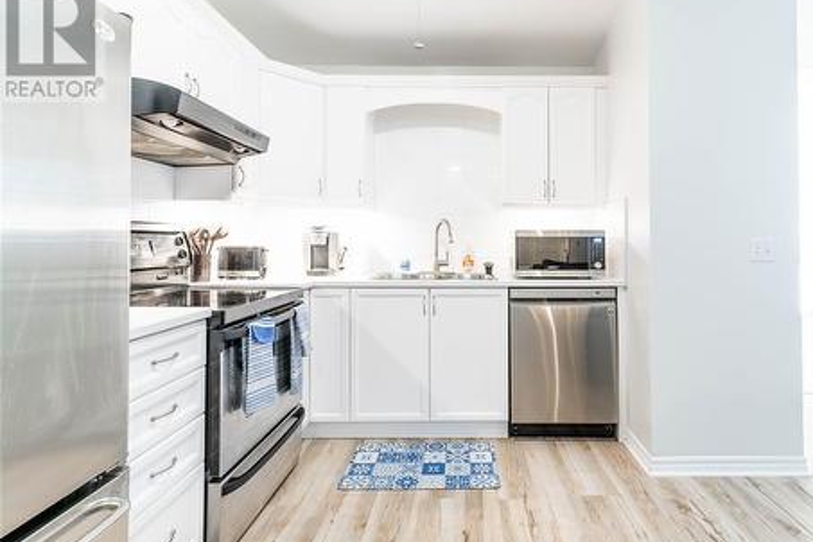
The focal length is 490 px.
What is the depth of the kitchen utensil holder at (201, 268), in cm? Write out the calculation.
Edges: (201, 255), (201, 281)
Physical span ≈ 15.9 cm
Span in pixels = 281 - 255 = 26 px
Depth = focal length × physical span / span in pixels = 490 × 15.9 / 26 = 299.7 cm
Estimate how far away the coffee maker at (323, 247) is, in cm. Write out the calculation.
Edges: (324, 226), (324, 275)
Physical span ≈ 35.1 cm
Span in pixels = 275 - 226 = 49 px
Depth = focal length × physical span / span in pixels = 490 × 35.1 / 49 = 351.0 cm
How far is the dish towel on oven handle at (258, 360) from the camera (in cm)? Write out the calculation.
Edges: (259, 318), (259, 410)
Physical span ≈ 37.1 cm
Span in pixels = 410 - 318 = 92 px
Depth = focal length × physical span / span in pixels = 490 × 37.1 / 92 = 197.6 cm
